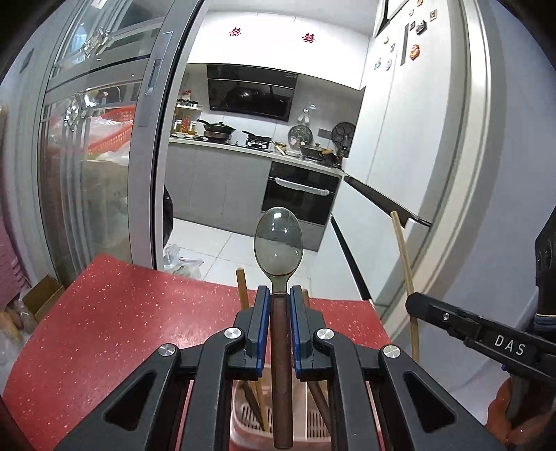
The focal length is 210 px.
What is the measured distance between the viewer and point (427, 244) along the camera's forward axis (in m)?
0.472

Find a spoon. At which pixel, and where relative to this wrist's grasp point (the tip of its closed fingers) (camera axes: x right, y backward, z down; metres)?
(279,239), offset (0.000, 0.000, -0.033)

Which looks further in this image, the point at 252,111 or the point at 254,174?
the point at 252,111

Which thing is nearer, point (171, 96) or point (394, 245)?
point (171, 96)

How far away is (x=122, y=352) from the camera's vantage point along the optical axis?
0.244 m

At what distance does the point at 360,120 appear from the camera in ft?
3.532

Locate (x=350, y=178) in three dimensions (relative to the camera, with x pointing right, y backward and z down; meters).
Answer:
(0.389, -1.115, -0.324)

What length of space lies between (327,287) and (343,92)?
1941 millimetres

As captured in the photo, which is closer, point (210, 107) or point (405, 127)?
point (405, 127)

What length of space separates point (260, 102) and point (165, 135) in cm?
193.0

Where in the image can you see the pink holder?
(243,420)

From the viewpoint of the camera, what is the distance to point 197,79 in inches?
71.21

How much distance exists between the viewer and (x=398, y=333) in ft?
1.383

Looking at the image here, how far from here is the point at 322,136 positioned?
2053 mm

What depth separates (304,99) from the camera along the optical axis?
1.897 metres

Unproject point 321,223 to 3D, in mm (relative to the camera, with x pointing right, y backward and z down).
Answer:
(380, -1913, -119)

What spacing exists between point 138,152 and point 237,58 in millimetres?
1808

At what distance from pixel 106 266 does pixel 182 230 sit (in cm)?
147.1

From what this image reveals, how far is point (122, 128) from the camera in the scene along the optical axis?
486 millimetres
